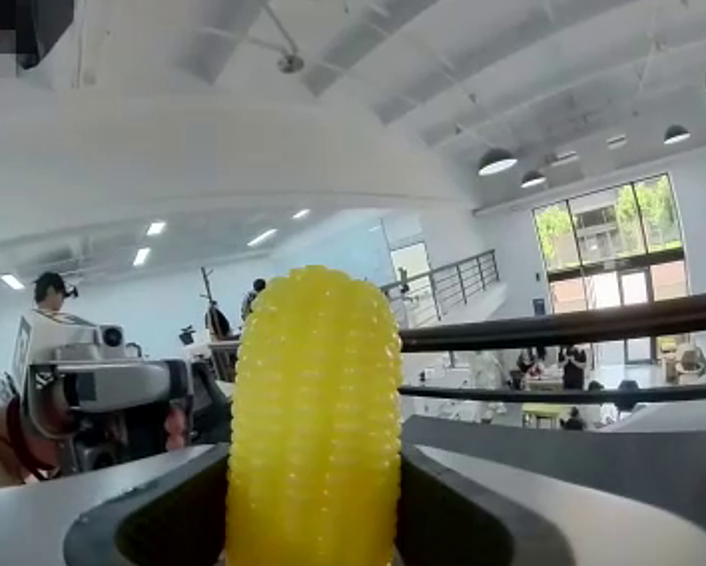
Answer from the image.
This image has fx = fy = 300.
Question: At which pixel can you see the cob, and how far away, in centimetres? (Use 'unknown' if it's out of view.)
Answer: (314,479), 5.1 cm

Question: Tell which is farther away: the surface at (248,98) or the surface at (413,437). Answer in a sentence.
Answer: In this photo, of the surface at (248,98) and the surface at (413,437), the more distant one is the surface at (248,98).

Question: Checking: how far is the surface at (148,449) from my camera right now? Answer in a sentence.
Answer: Measured from the camera, the surface at (148,449) is 16.4 cm away.

